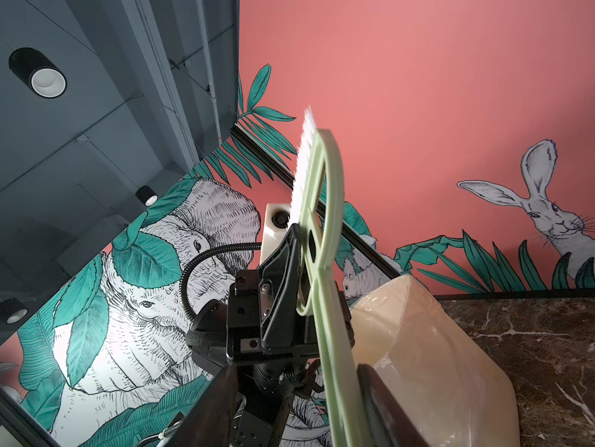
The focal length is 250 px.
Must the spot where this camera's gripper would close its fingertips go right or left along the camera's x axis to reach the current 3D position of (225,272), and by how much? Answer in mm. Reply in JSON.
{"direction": "left", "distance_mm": 245}

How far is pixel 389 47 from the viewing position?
46.3 cm

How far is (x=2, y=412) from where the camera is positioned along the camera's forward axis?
0.637 meters

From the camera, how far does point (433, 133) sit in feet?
1.678

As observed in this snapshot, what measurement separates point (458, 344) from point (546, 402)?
0.560 ft

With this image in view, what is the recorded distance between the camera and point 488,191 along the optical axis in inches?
20.16

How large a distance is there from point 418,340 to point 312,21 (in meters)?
0.596

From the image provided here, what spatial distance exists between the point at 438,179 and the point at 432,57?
0.783ft

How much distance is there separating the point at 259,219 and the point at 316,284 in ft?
2.732

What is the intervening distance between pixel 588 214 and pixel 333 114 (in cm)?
51.7

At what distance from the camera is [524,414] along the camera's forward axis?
0.419 metres

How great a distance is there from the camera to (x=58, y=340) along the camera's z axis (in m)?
0.712

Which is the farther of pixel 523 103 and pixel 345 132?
pixel 345 132

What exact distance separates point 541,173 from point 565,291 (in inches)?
10.32

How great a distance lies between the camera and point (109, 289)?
0.769 meters

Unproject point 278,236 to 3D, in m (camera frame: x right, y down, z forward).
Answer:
(-0.019, 0.013, 0.254)

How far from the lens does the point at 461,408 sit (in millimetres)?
360

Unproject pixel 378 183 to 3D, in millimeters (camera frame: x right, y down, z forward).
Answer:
(225, -103, 710)

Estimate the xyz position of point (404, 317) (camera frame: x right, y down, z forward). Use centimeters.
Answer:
(17.1, 14.1, 39.9)

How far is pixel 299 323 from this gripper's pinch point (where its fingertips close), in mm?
90

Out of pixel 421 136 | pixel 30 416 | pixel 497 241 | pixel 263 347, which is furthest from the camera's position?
pixel 30 416

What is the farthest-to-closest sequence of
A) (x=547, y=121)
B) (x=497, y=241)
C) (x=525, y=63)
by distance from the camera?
(x=497, y=241) > (x=547, y=121) > (x=525, y=63)

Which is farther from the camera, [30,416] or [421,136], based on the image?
[30,416]

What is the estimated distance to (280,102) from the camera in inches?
30.00

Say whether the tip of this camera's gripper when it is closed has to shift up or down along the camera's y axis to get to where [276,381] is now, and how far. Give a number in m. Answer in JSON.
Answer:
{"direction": "down", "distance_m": 0.082}

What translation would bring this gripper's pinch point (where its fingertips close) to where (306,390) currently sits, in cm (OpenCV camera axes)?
(1.1, 10.8, 16.1)

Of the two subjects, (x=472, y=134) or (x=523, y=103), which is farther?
(x=472, y=134)
